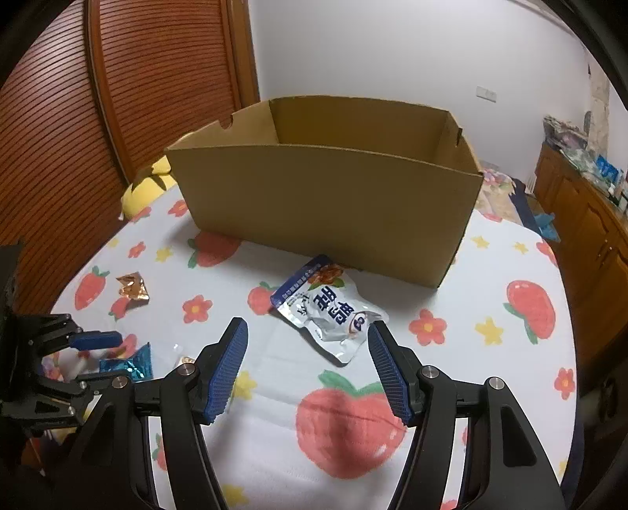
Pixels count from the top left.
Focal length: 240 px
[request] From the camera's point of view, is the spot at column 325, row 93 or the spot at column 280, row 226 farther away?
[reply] Checking the spot at column 280, row 226 against the spot at column 325, row 93, the farther from the camera turns out to be the spot at column 325, row 93.
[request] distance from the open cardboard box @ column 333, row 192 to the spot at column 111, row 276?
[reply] The direct distance between the open cardboard box @ column 333, row 192 and the spot at column 111, row 276 works out to 32.0 centimeters.
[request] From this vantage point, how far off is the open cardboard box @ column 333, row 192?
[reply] The open cardboard box @ column 333, row 192 is at a depth of 17.6 centimeters.
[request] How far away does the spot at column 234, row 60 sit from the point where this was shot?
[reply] Measured from the camera, the spot at column 234, row 60 is 86.8 centimeters away.
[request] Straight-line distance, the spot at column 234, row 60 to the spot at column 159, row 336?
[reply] The estimated distance from the spot at column 159, row 336 to the spot at column 234, row 60 is 128.8 centimeters.
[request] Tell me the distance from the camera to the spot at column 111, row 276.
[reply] The range from the camera to the spot at column 111, row 276 is 26.1 centimeters.
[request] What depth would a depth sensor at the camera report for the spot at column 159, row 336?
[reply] From where the picture was taken, the spot at column 159, row 336 is about 19.7 centimeters away.
